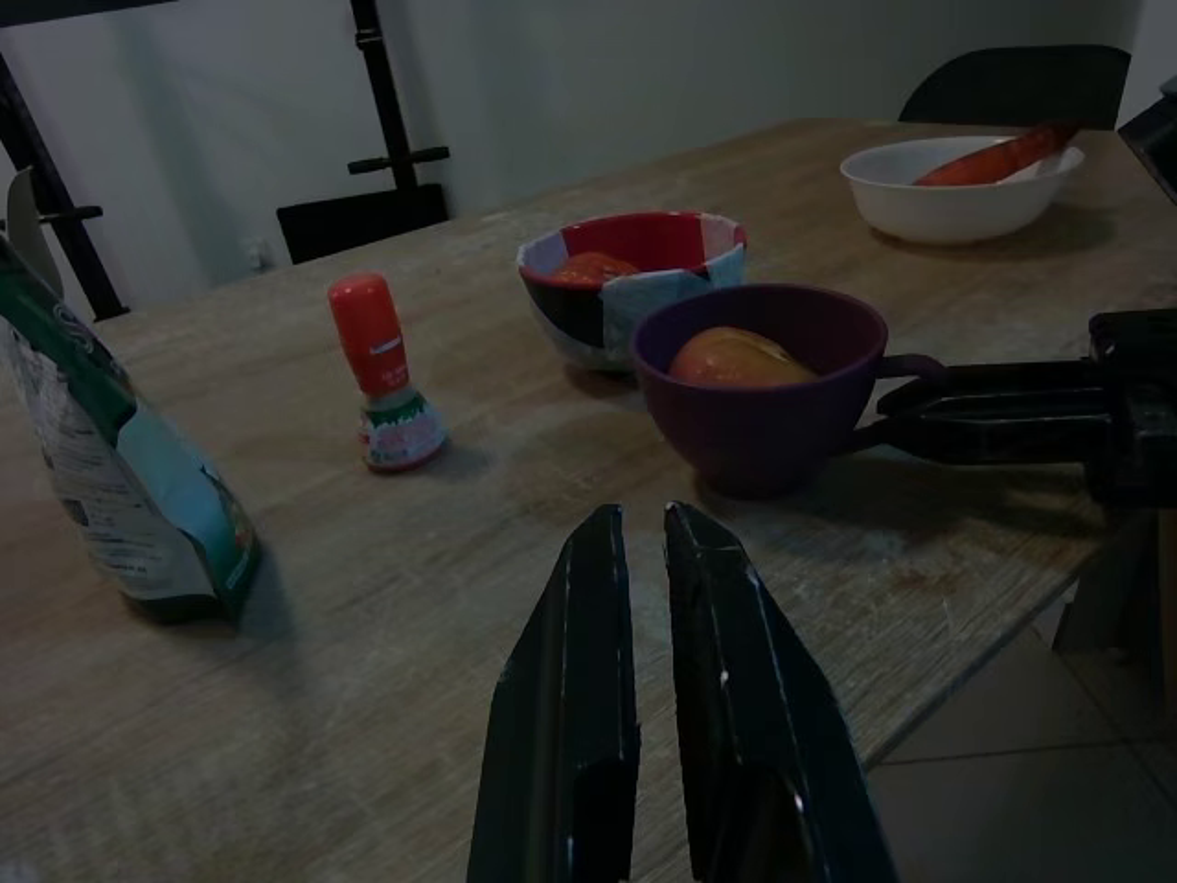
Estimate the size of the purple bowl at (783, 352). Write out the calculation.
True size ≈ 9.8 cm
Edge pixels: (672, 443), (851, 298)
Size in pixels = √((851 − 672)² + (443 − 298)²) = 230 px
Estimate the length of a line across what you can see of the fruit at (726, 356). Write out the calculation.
True size ≈ 4.8 cm
Edge pixels: (678, 354), (795, 359)
Size in pixels = √((795 − 678)² + (359 − 354)²) = 117 px
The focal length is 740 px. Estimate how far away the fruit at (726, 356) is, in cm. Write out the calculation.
Depth = focal length × true size ÷ size in pixels = 740 × 4.8 ÷ 117 = 30.4 cm
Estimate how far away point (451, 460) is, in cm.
37.0
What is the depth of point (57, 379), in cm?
21.2
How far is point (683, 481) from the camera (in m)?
0.332
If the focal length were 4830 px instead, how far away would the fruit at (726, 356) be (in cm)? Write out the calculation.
Depth = focal length × true size ÷ size in pixels = 4830 × 4.8 ÷ 117 = 198.2 cm
